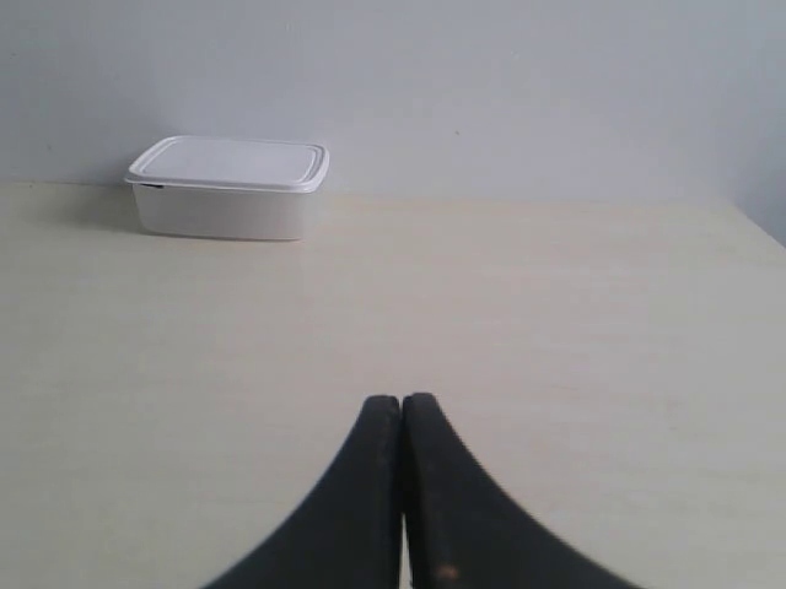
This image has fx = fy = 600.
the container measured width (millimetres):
176
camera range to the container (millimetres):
571
